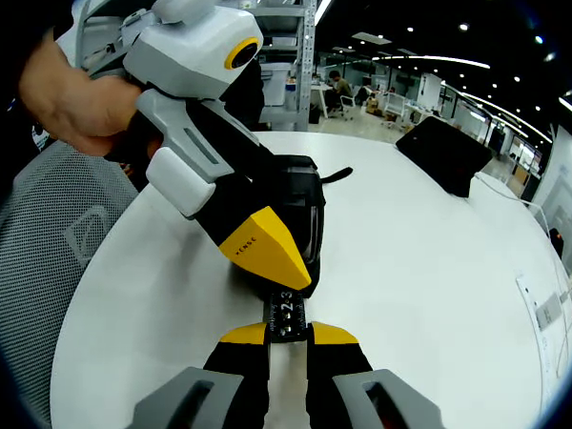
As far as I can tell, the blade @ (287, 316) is 11.2 cm from the camera.
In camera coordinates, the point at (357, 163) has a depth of 34.2 cm.
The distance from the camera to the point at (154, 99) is 7.1 cm.
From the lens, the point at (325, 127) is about 310.7 cm away.
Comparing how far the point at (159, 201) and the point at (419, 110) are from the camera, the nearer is the point at (159, 201).
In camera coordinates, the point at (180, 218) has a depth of 21.3 cm.
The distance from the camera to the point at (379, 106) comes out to 401.4 cm.
